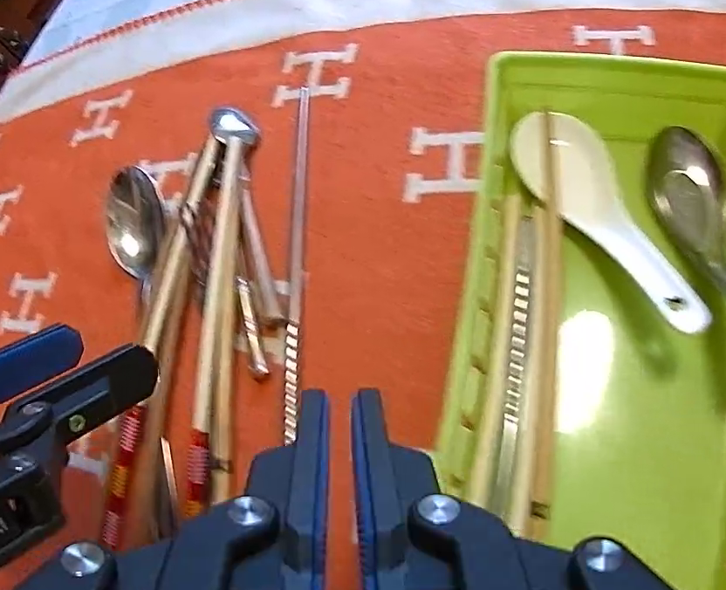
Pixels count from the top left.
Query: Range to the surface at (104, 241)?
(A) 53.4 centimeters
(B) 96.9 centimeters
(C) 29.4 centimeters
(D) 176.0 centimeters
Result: (C) 29.4 centimeters
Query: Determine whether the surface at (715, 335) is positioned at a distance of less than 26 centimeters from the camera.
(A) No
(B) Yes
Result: (B) Yes
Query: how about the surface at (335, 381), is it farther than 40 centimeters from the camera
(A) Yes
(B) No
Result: (B) No
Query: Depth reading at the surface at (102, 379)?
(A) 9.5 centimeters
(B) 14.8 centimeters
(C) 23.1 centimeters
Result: (B) 14.8 centimeters
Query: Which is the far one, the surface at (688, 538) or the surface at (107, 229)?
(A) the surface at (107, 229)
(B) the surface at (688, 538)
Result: (A) the surface at (107, 229)
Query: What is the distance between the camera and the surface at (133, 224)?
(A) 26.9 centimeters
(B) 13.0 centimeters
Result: (A) 26.9 centimeters
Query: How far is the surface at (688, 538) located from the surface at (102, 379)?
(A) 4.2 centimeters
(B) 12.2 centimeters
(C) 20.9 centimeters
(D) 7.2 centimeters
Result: (C) 20.9 centimeters
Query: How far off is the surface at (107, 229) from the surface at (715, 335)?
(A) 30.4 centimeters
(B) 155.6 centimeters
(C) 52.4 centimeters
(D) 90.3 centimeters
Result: (A) 30.4 centimeters
